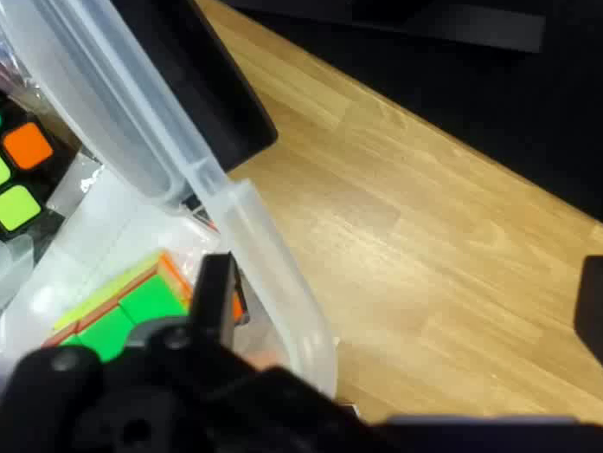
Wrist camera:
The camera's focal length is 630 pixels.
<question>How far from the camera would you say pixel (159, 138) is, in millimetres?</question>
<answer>About 185 mm.</answer>
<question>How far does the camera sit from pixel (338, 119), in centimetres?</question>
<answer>About 47.7 cm.</answer>
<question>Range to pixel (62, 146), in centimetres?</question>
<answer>About 27.4 cm.</answer>
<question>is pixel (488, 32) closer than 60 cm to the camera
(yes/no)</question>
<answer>No.</answer>
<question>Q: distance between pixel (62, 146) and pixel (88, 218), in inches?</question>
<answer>About 1.3 in.</answer>
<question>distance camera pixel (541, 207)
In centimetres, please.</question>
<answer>About 49.6 cm.</answer>
